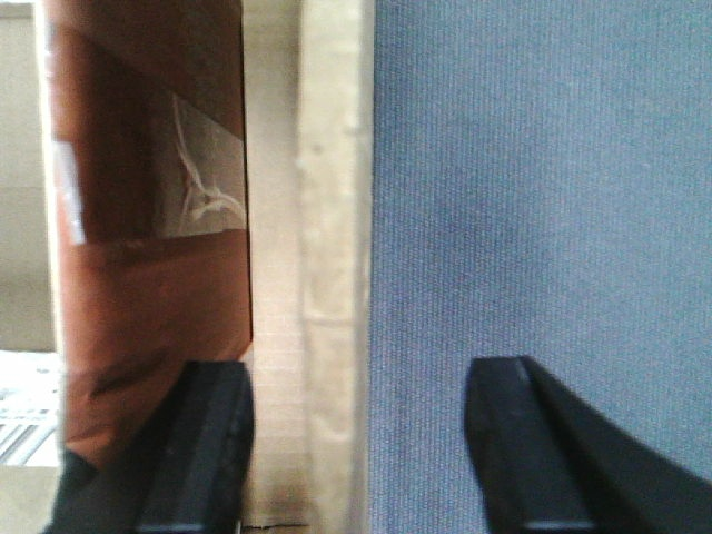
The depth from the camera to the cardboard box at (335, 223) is 0.06 m.
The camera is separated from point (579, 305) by 0.25 m.
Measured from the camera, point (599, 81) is 0.24 m away.
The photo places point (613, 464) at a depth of 0.07 m.
